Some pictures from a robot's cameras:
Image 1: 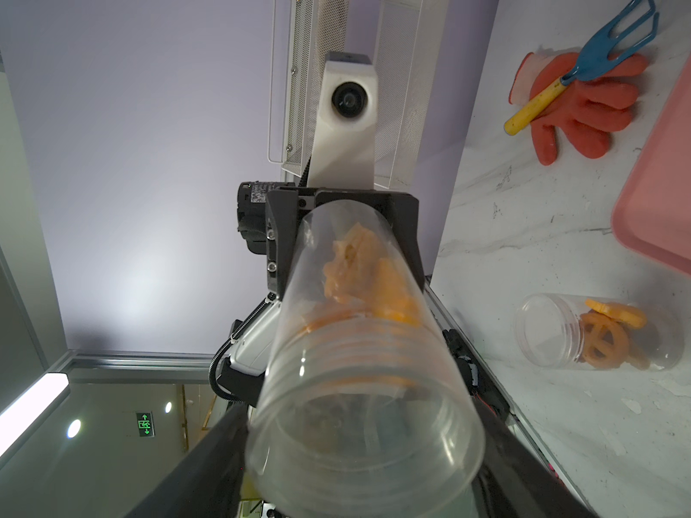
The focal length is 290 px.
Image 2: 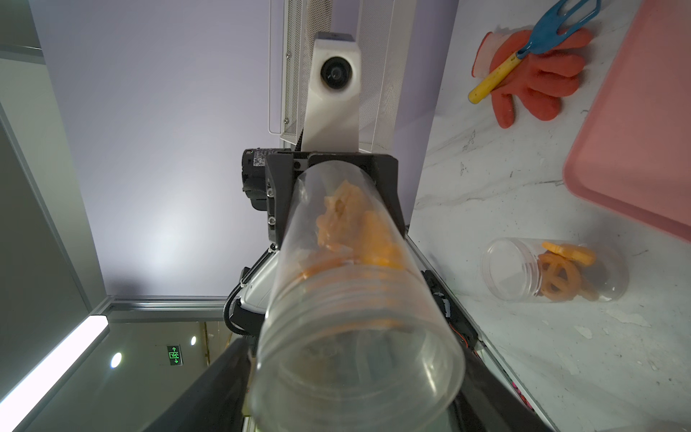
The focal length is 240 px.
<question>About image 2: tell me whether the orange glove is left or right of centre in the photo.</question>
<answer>right</answer>
